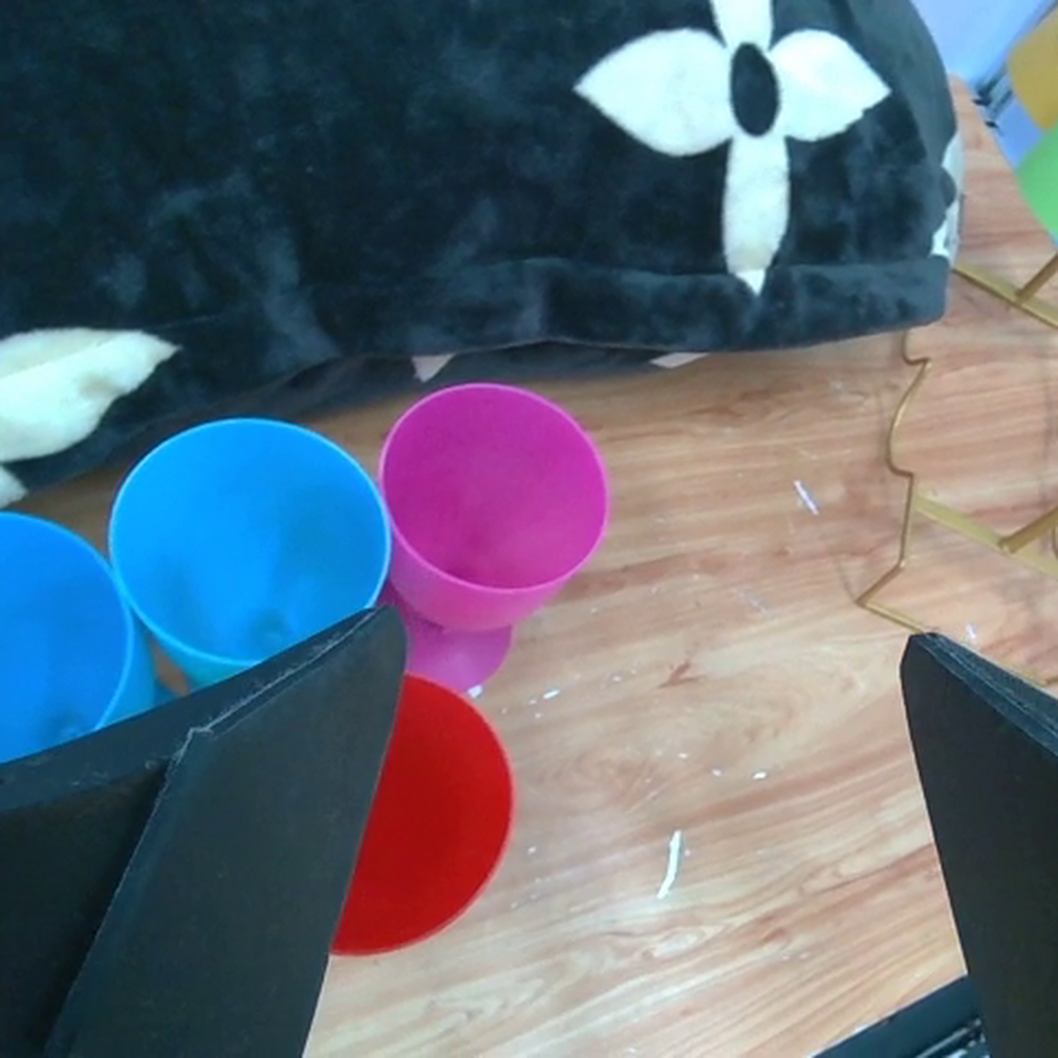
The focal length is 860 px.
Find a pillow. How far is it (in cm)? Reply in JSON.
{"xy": [247, 208], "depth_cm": 30.9}
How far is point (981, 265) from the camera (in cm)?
74.1
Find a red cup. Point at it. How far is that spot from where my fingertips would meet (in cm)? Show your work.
Where the fingertips would meet: pixel (650, 644), depth ≈ 14.9 cm
Red cup: pixel (444, 810), depth ≈ 30.6 cm
Ahead = object depth − fingertip depth = 30.6 − 14.9 = 15.7 cm
Right of the fingertips ≈ -7.4 cm
Down from the fingertips ≈ 7.9 cm
Distance = √(ahead² + right² + down²) = √(15.7² + (-7.4)² + 7.9²) = 19.1 cm
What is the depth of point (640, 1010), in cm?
40.8
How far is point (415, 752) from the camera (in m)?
0.306
